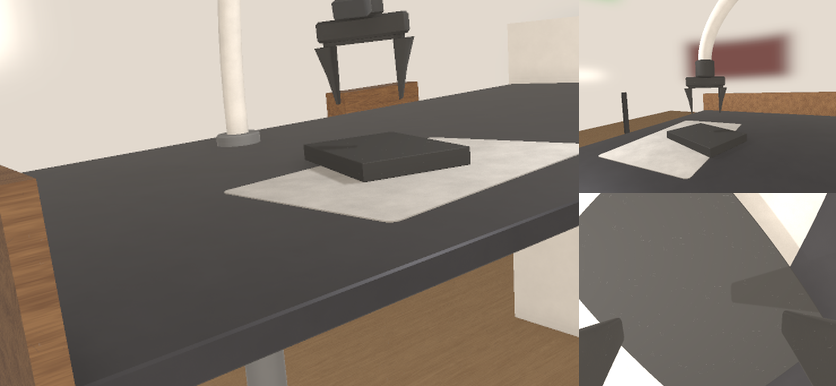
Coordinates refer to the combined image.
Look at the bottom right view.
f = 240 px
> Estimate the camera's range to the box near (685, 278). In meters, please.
0.19
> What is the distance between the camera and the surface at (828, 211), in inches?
8
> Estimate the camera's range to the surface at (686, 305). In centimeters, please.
19
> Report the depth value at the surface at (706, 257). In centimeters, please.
18
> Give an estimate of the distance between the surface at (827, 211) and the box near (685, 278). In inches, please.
6
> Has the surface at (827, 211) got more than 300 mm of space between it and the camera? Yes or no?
No
